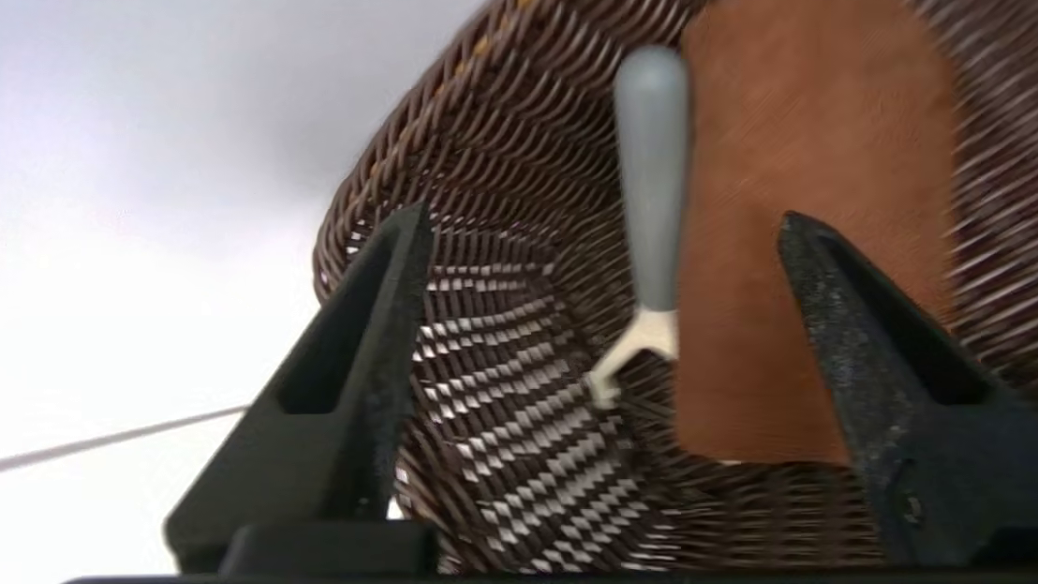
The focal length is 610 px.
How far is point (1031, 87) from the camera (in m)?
0.18
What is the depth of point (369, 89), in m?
0.22
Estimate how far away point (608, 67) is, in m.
0.20
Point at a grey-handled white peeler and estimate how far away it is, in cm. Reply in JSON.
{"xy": [650, 79], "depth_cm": 18.7}
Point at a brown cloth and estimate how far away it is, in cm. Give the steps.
Location: (821, 74)
Edge pixels: (684, 214), (950, 220)
Span in pixels = √((950 − 684)² + (220 − 214)²) = 266 px
True span ≈ 6.9 cm
Distance from the camera = focal length × true span ÷ span in pixels = 610 × 6.9 ÷ 266 = 15.8 cm
